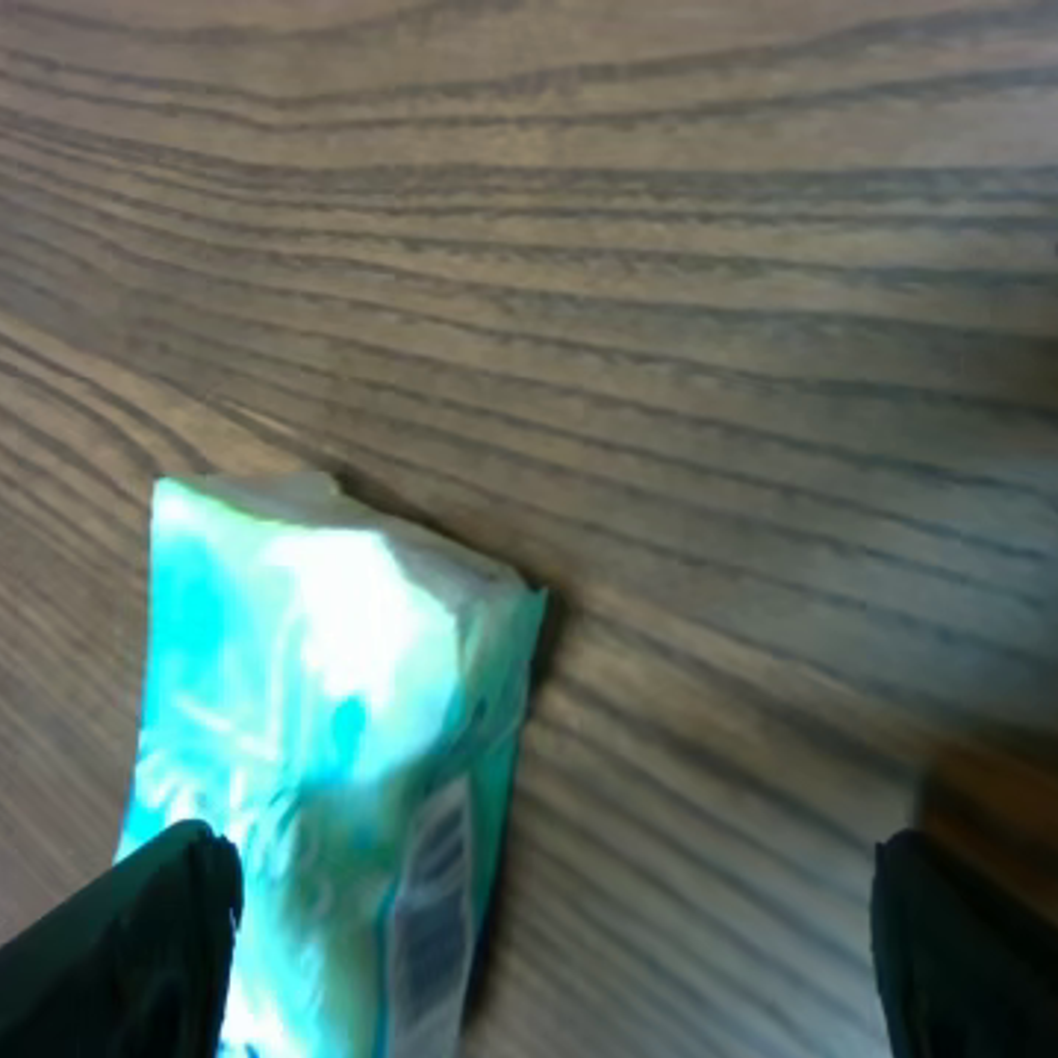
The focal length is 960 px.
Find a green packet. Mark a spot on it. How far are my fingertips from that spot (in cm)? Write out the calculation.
Where the fingertips would meet: pixel (573, 877), depth ≈ 9.5 cm
Green packet: pixel (343, 632), depth ≈ 10.4 cm
Ahead = object depth - fingertip depth = 10.4 - 9.5 = 0.9 cm
Right of the fingertips ≈ -2.5 cm
Down from the fingertips ≈ -2.3 cm
Total distance = √(ahead² + right² + down²) = √(0.9² + (-2.5)² + (-2.3)²) = 3.5 cm
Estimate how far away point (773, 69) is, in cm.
10.8
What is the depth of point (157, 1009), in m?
0.073
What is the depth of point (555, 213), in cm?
12.5
